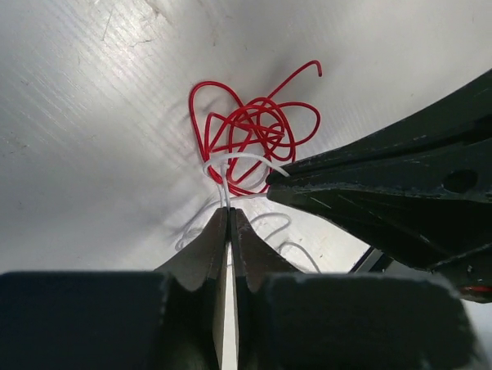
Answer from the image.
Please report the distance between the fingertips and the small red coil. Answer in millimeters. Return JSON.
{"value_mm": 51}
